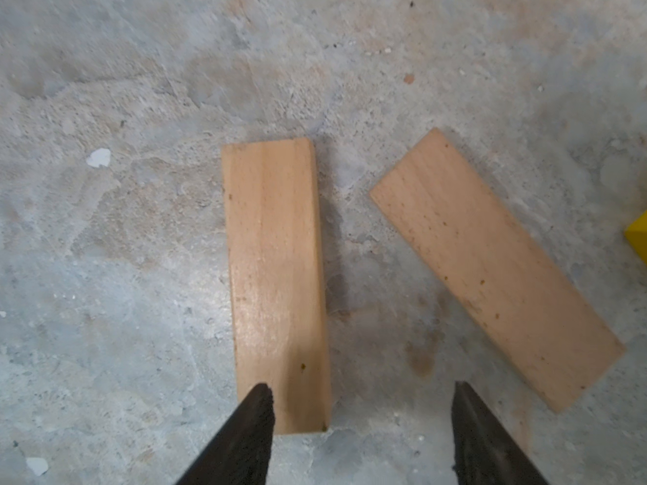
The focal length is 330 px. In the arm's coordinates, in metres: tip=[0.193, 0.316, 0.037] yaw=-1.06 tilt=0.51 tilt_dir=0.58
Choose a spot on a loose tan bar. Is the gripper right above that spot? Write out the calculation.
Loose tan bar: at (276, 279)
Spot straight below the gripper: (361, 360)
Gap right in the picture ≈ -0.028 m
Gap up in the picture ≈ 0.030 m
Picture right, in the arm's axes = (cos(yaw), sin(yaw)) = (cos(-1.06), sin(-1.06)) = (0.489, -0.872)
Picture up, in the arm's axes = (-sin(yaw), cos(yaw)) = (0.872, 0.489)
Move = gap right × picture right + gap up × picture up = -0.028 × (0.489, -0.872) + 0.030 × (0.872, 0.489) = (0.012, 0.039) m
Target = tip + move = (0.193, 0.316) + (0.012, 0.039) = (0.205, 0.355) m
Length of the move = √(0.012² + 0.039²) = 0.041 m
Lined up (within 0.02 m)? 0.041 ≥ 0.02, so no
